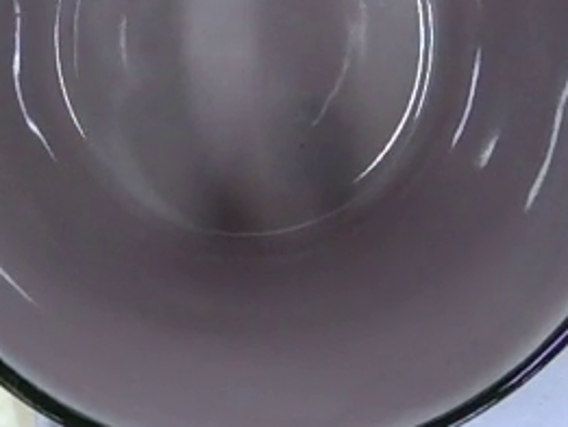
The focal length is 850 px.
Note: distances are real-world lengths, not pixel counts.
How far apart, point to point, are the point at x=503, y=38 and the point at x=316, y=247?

4.2 cm

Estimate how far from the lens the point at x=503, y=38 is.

12.5 cm

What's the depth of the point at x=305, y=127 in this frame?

15.0 cm

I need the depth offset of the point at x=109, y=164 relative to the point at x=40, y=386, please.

4.6 cm

